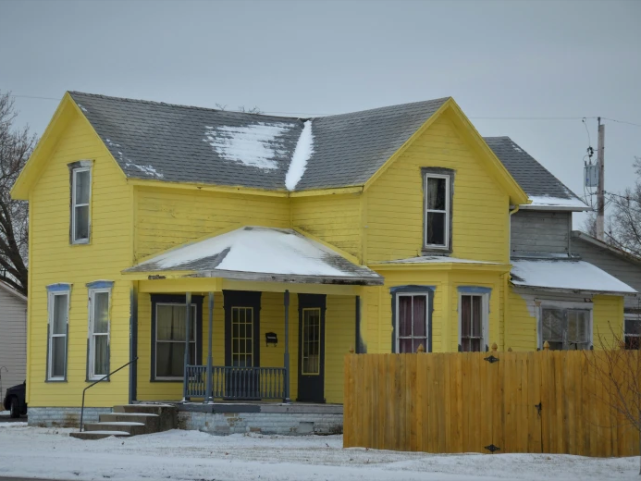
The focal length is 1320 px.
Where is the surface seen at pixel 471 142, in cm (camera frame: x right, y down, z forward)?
(357, -231, 3142)

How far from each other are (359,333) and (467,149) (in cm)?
538

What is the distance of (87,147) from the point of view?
1208 inches

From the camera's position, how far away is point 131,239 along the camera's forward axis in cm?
2909

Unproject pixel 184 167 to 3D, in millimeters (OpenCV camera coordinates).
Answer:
(-3111, -1662, 30262)

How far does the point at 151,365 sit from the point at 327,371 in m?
4.07

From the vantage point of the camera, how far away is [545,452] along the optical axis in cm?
2173

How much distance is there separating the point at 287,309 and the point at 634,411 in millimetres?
9208

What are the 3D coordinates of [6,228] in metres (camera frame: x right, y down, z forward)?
(-11.36, -0.45, 47.71)

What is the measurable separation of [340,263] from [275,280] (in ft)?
7.05

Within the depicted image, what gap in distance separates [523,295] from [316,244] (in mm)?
5341

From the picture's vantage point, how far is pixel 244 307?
30497 mm

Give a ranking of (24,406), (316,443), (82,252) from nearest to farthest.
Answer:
(316,443), (82,252), (24,406)

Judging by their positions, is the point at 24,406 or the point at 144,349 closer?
the point at 144,349

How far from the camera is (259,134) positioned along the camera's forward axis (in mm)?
33328

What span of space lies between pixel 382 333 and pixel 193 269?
16.1ft

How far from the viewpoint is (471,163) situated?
103 ft

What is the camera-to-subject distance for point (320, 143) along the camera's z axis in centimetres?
3285

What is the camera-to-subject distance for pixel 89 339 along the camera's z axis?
30.2 meters

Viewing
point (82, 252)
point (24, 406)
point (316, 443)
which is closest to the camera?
point (316, 443)

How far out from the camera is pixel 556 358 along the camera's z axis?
71.3 feet

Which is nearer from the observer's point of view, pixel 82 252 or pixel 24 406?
pixel 82 252
